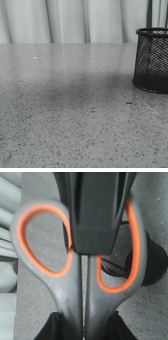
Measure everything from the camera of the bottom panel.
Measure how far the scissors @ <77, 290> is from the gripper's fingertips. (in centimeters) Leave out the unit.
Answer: 2.5
